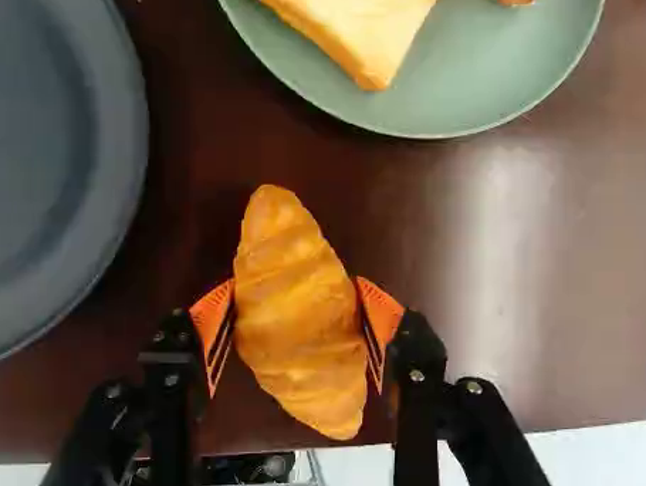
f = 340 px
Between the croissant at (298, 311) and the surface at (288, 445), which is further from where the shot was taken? The surface at (288, 445) sits farther back.
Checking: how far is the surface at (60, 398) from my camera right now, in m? I'd say 0.180 m.
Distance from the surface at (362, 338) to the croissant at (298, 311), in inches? Estimated: 1.5 in.
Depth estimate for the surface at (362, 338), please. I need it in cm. Approximately 16.8 cm.
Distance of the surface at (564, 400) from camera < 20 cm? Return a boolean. false
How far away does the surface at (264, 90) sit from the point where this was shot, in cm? Roughly 19.3 cm.
